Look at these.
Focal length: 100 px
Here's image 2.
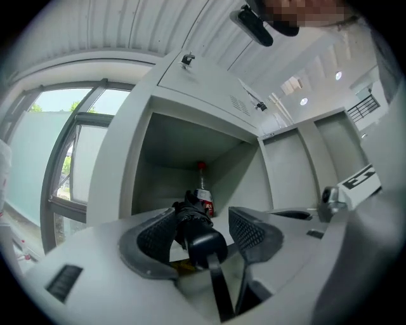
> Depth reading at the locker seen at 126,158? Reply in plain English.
The camera depth at the locker seen at 126,158 is 7 cm.
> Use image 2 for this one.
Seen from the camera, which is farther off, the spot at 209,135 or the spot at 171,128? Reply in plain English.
Between the spot at 171,128 and the spot at 209,135, the one that lies farther from the camera is the spot at 209,135.
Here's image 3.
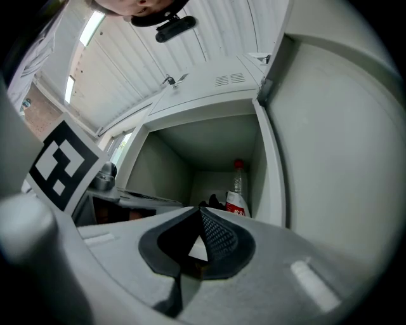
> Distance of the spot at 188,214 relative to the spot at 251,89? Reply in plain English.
A string stretched from the spot at 251,89 to the spot at 188,214 would measure 21 cm.
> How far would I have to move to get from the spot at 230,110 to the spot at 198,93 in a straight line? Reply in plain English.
The spot at 230,110 and the spot at 198,93 are 9 cm apart.
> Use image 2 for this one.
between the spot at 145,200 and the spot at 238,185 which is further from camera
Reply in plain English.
From the camera's viewpoint, the farther of the spot at 145,200 and the spot at 238,185 is the spot at 145,200.
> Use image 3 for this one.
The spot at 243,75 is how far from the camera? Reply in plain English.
Relative to the camera, the spot at 243,75 sits at a depth of 16 cm.
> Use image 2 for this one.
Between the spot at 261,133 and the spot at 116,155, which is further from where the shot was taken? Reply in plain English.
Measured from the camera, the farther of the spot at 116,155 and the spot at 261,133 is the spot at 261,133.
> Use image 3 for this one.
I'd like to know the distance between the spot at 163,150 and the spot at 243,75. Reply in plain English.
The real-world distance between the spot at 163,150 and the spot at 243,75 is approximately 31 cm.
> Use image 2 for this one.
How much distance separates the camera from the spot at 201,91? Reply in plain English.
The range from the camera to the spot at 201,91 is 17 cm.
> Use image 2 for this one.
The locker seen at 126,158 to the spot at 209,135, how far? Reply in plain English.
Measured in 3D, the distance from the locker seen at 126,158 to the spot at 209,135 is 22 cm.
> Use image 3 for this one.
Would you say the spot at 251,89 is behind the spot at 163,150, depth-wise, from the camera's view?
no
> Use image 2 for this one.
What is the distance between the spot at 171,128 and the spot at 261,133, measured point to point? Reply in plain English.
As the crow flies, the spot at 171,128 to the spot at 261,133 is 24 cm.
